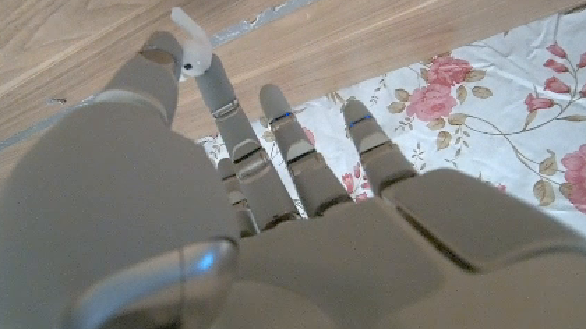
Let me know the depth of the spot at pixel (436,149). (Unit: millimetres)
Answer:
around 483 mm
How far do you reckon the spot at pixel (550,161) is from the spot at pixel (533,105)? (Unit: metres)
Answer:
around 0.068 m
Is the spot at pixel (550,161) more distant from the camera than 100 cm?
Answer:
no
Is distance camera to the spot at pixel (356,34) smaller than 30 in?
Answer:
yes
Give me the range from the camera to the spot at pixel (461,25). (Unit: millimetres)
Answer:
around 410 mm
